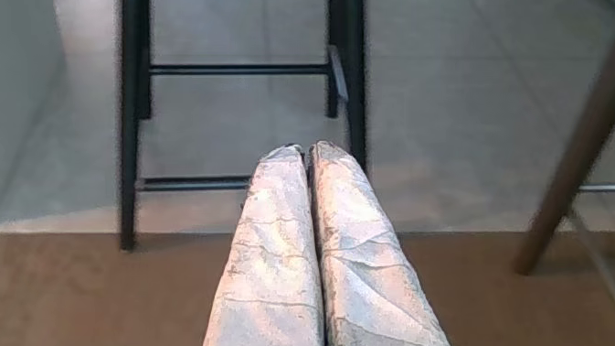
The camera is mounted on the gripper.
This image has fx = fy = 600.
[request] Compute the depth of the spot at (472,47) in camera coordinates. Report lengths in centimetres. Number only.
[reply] 160.6
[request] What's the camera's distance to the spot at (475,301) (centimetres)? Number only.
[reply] 97.1
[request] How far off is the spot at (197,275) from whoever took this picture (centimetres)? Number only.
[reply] 96.1
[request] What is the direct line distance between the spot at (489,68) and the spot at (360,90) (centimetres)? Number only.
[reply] 75.9
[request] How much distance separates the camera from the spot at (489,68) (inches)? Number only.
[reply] 60.0
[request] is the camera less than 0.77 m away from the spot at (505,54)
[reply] no
